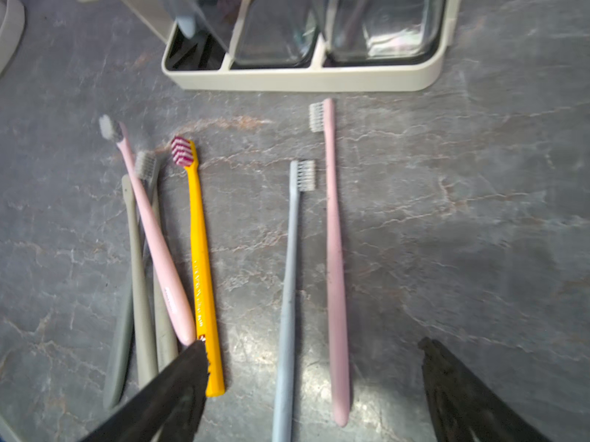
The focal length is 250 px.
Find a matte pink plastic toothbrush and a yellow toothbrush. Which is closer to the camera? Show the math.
Matte pink plastic toothbrush: at (322, 117), depth ≈ 17.2 cm
Yellow toothbrush: at (182, 146), depth ≈ 19.7 cm
Compare the depths: 17.2 < 19.7
Closer to the camera: matte pink plastic toothbrush
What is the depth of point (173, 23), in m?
0.226
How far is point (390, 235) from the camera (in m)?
0.150
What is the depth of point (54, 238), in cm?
25.3
